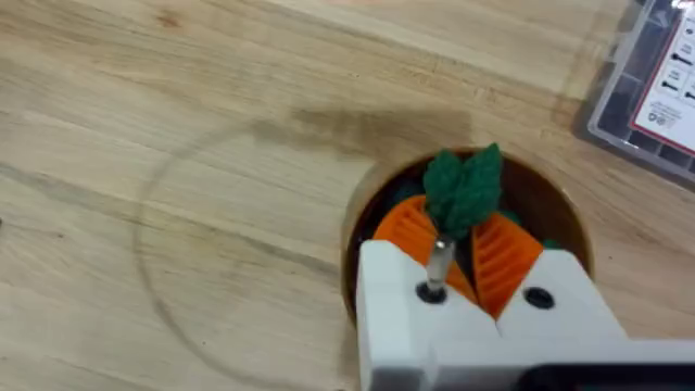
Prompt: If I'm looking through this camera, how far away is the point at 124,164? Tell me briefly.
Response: 315 mm, roughly.

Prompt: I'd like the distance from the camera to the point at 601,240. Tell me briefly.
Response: Close to 317 mm.

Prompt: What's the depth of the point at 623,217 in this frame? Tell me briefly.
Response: Roughly 318 mm.

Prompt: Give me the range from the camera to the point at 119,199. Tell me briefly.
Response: 315 mm or so.

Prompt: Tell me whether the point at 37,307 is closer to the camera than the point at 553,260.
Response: nope

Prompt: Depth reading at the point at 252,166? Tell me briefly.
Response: Around 316 mm.

